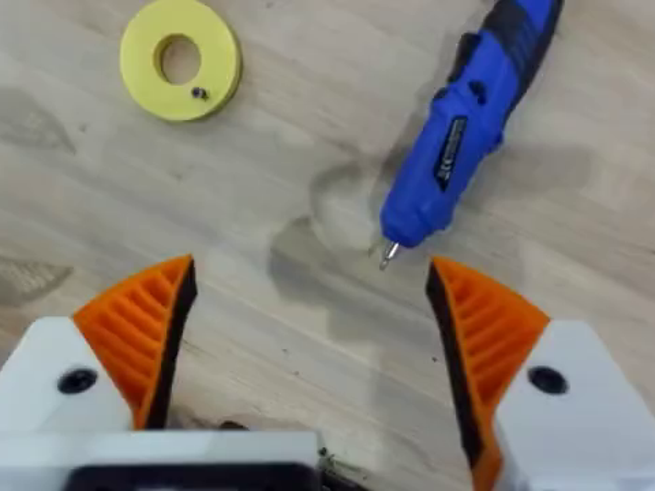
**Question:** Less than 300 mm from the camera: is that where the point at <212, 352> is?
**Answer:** nope

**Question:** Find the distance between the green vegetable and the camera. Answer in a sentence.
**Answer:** There isn't a green vegetable in this view.

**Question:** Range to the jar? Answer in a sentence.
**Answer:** I can't spot any jar.

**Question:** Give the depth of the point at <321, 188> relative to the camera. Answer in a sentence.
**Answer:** Measured from the camera, the point at <321, 188> is 391 mm away.

